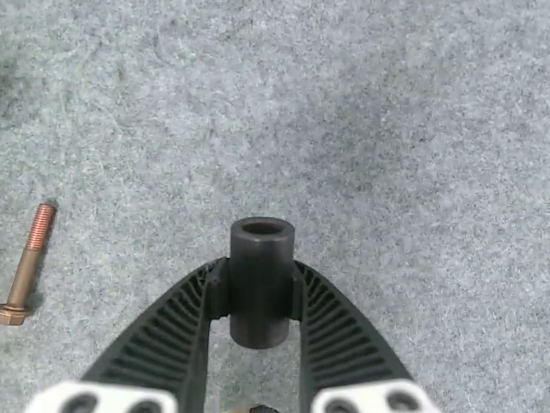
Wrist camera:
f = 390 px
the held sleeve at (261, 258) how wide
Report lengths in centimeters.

About 2 centimeters, judging by the image.

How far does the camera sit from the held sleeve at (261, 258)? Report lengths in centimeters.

12 centimeters from the camera.

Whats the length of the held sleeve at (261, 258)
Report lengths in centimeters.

I'd guess 4 centimeters.

